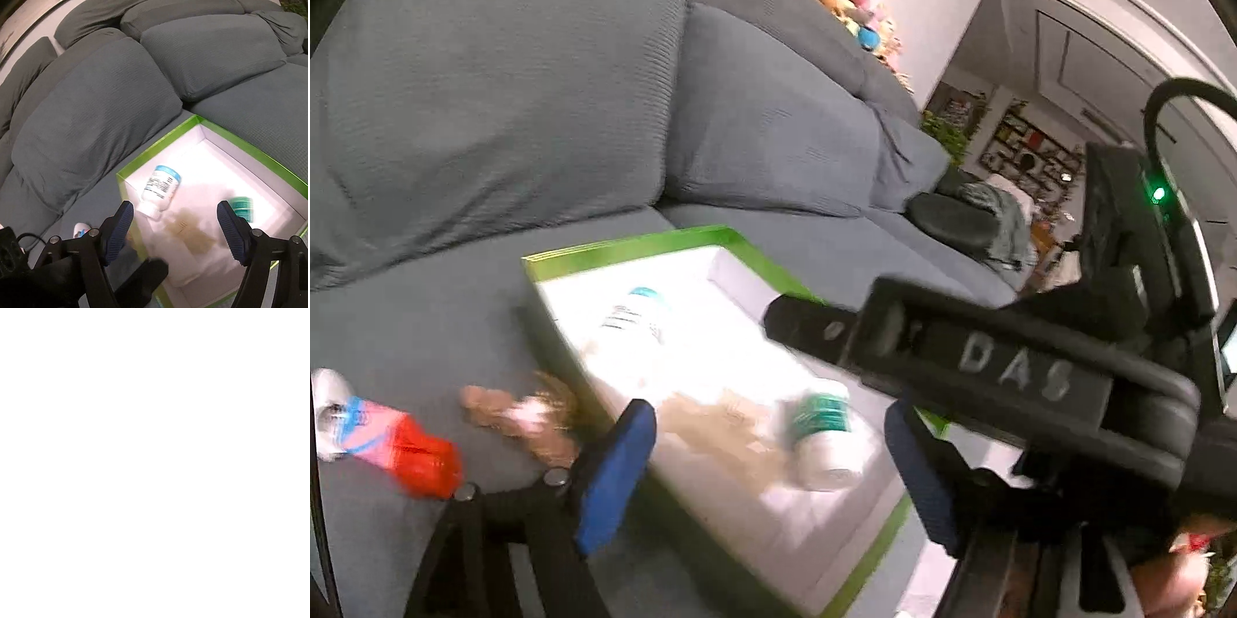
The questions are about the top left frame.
Ranking the green-edged white box located at (253, 164) and the blue label located at (161, 187) by depth, the farther comes out as the blue label.
Straight-line distance, the green-edged white box located at (253, 164) to the blue label located at (161, 187): 14.9 cm.
To fit around the blue label located at (161, 187), the fingers should spread 4.9 cm.
Along its longest axis, the blue label located at (161, 187) measures 8.8 cm.
